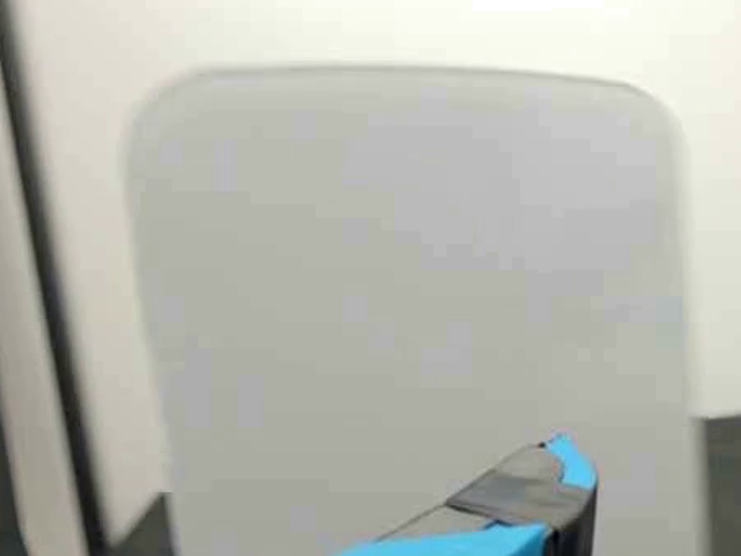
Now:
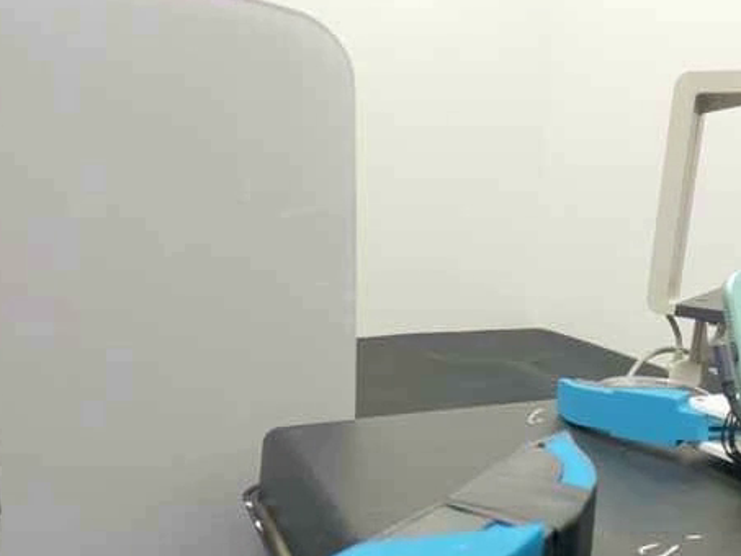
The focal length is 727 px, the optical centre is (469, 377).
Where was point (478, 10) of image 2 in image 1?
[720, 72]
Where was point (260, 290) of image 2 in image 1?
[596, 413]
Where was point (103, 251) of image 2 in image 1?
[434, 386]
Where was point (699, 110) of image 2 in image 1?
out of view
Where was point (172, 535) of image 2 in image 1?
out of view
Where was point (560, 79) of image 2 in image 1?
out of view
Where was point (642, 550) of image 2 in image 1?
out of view
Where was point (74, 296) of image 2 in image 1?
[406, 442]
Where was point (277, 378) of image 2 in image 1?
[617, 519]
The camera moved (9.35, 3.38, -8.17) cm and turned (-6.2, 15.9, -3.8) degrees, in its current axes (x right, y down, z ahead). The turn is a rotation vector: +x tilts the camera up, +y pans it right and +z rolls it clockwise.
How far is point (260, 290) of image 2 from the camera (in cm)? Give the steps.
Same point in image 1: (596, 413)
Lens distortion: small
With the camera's turn undone = (596, 413) rotated by (6.2, -15.9, 3.8) degrees = (393, 335)
Disparity in x = 393 - 260 = 133 px
Pixels from centre = 393 - 469 = -76 px
Depth = (focal length * move right - pixels from centre * move ahead) / disparity = (727 * 9.35 - (-76) * (-8.17)) / 133 = (6797.45 - 620.92) / 133 = 6176.53 / 133 = 46.4 cm
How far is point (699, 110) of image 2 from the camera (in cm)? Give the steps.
Same point in image 1: out of view, so can't triangulate
Estimated depth: about 71.1 cm
